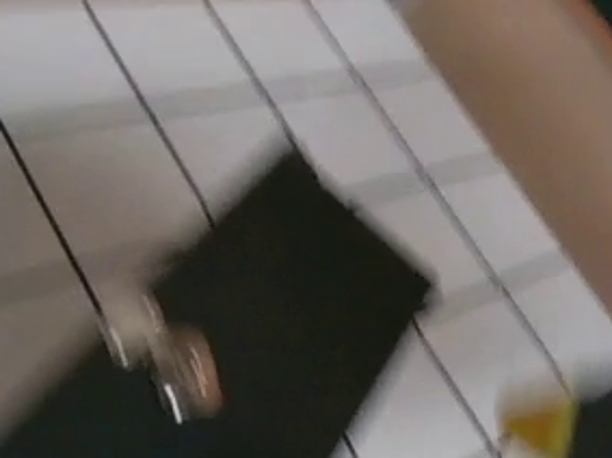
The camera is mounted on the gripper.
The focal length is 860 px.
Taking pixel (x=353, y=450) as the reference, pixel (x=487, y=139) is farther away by 0.253m.
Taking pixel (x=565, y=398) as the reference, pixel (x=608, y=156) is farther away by 0.436m.
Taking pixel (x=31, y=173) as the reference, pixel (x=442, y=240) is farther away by 0.143m.
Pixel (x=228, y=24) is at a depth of 0.655m.
